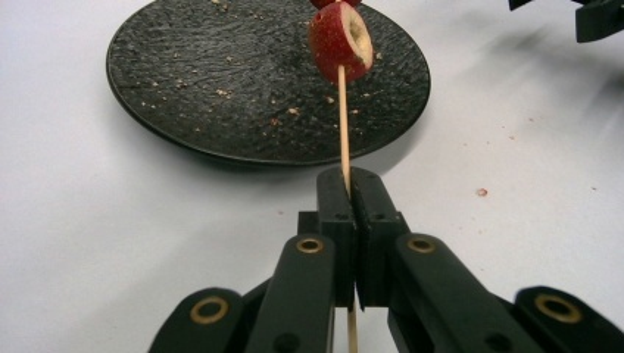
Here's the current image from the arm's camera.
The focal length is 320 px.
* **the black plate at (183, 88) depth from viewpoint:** 7.6 in
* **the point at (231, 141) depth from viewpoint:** 6.5 in
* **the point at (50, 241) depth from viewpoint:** 5.6 in
